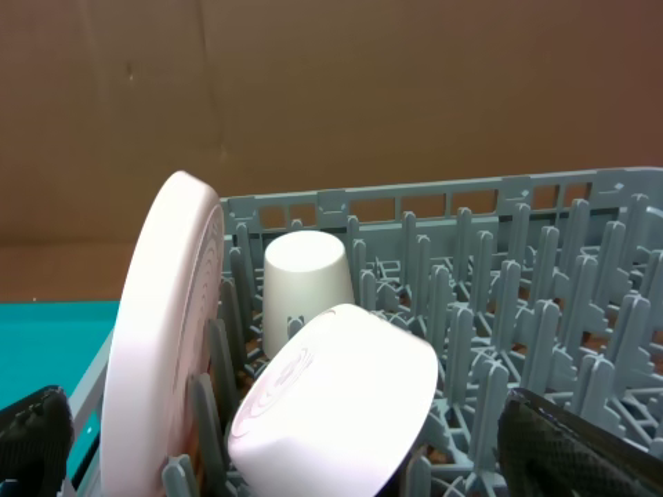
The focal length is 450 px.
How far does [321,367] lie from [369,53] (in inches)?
17.16

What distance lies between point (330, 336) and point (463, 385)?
5.69 inches

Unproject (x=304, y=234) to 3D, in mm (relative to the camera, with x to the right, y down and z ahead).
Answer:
(-21, -11, 337)

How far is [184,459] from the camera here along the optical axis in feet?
0.620

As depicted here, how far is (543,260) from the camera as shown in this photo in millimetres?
405

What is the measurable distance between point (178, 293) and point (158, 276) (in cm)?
1.1

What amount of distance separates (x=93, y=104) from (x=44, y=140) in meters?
0.094

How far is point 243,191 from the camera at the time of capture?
1.988 feet

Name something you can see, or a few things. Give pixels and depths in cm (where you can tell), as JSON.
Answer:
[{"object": "plate", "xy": [170, 344], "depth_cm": 17.4}, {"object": "grey rack", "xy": [564, 249]}]

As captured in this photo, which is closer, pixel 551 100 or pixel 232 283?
pixel 232 283

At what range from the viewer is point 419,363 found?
20.5 cm

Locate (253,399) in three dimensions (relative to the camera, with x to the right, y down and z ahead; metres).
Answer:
(-0.038, 0.073, 0.213)

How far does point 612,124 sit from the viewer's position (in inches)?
22.36

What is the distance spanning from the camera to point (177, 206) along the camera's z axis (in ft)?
0.640

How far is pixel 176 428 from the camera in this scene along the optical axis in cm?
19.8

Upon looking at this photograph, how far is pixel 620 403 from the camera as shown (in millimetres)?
318

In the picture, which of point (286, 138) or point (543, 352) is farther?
point (286, 138)

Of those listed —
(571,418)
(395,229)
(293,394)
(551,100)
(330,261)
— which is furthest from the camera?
(551,100)
